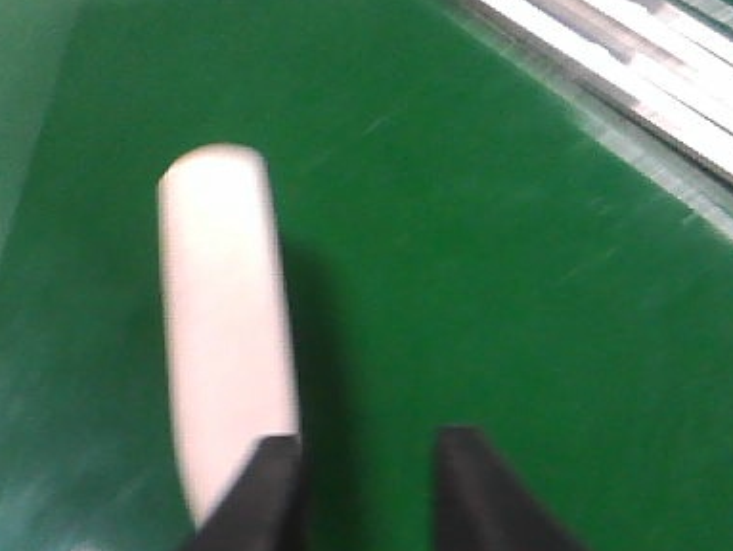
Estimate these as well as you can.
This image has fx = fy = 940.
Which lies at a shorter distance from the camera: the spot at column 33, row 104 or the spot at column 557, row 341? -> the spot at column 557, row 341
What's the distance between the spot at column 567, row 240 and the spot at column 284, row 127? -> around 5.6 inches
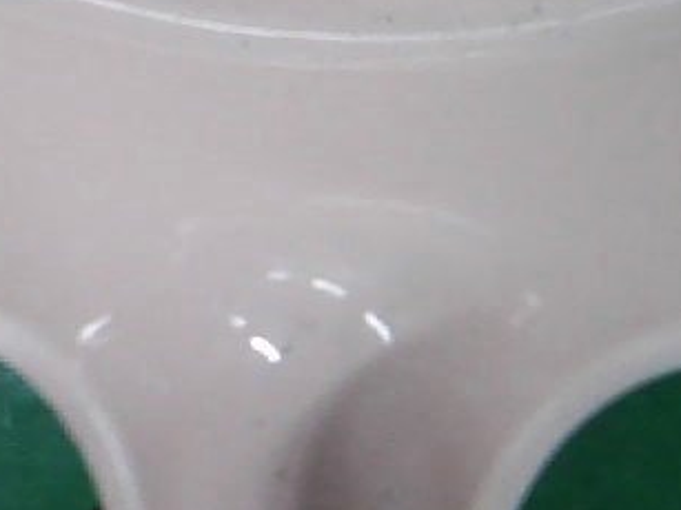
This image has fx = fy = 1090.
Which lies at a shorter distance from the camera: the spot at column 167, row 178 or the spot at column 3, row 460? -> the spot at column 167, row 178
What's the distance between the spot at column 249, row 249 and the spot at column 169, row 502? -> around 1.2 inches
